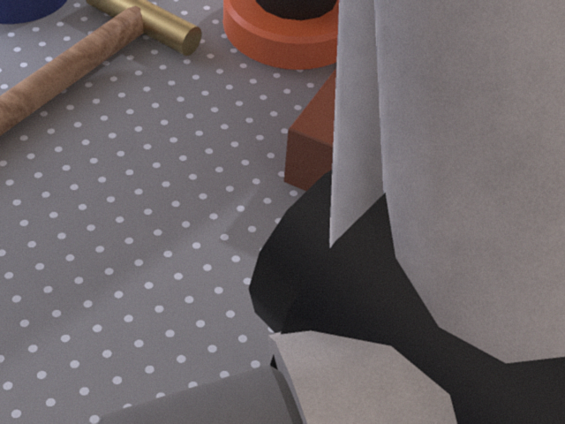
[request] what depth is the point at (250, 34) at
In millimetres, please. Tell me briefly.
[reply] It's 819 millimeters away.
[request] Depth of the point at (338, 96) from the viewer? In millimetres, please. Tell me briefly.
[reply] I'd say 353 millimeters.
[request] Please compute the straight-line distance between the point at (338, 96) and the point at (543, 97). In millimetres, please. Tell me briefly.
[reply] Approximately 134 millimeters.
